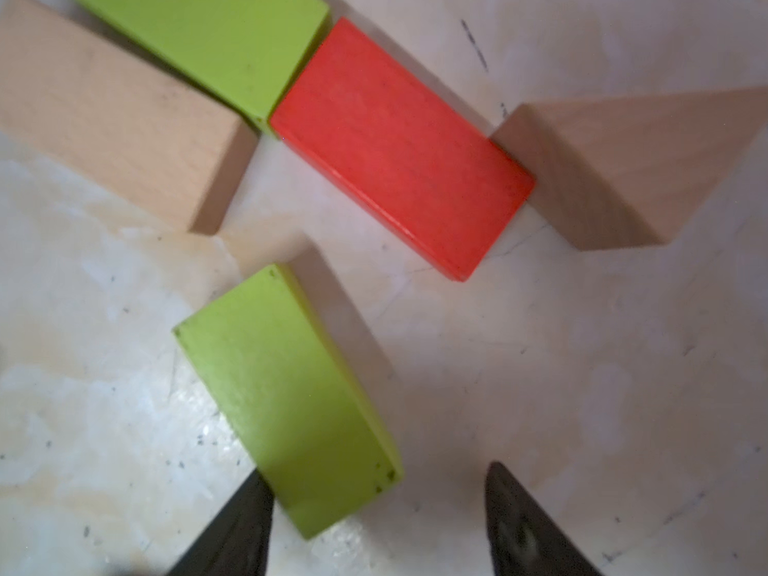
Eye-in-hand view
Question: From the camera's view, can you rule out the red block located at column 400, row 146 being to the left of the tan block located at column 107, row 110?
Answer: yes

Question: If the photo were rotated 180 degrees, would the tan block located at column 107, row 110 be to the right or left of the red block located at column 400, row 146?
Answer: right

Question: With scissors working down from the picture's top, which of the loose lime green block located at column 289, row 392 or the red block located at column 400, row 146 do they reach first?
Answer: the red block

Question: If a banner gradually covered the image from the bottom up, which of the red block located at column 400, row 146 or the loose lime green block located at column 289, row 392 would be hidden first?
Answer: the loose lime green block

